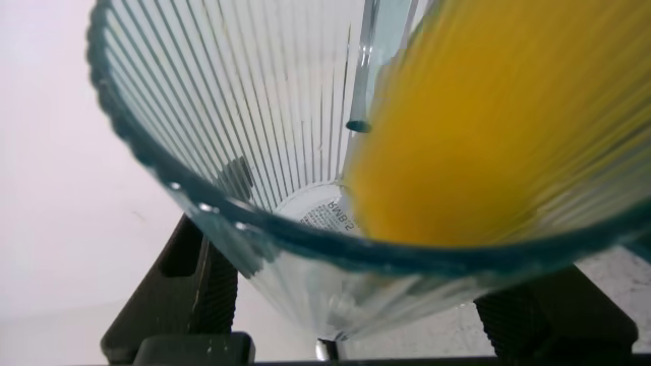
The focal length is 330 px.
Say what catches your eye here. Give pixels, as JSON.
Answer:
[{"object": "cup", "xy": [244, 132]}]

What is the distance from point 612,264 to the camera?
213mm
